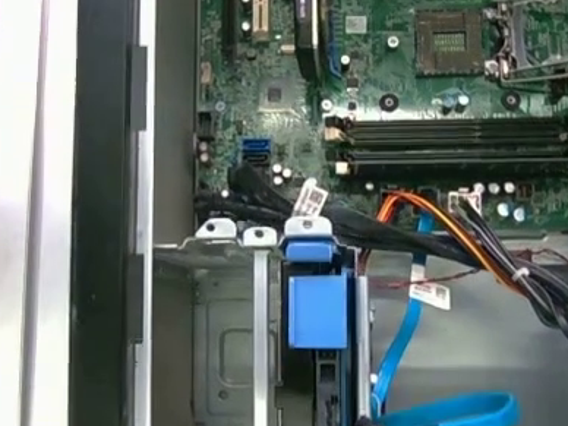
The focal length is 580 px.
Say whether the surface at (283, 104) is located less than 20 cm from the camera that shot this. Return a boolean. false
Say whether the disk at pixel (322, 312) is located less than 42 cm from the camera that shot this. Return a boolean. true
Say whether the surface at (215, 328) is located less than 56 cm from the camera that shot this. Return a boolean. true
Say whether the surface at (299, 223) is located less than 9.3 cm from the camera that shot this. Return a boolean. false
Say whether the surface at (230, 72) is located less than 50 cm from the camera that shot this. Return a boolean. true
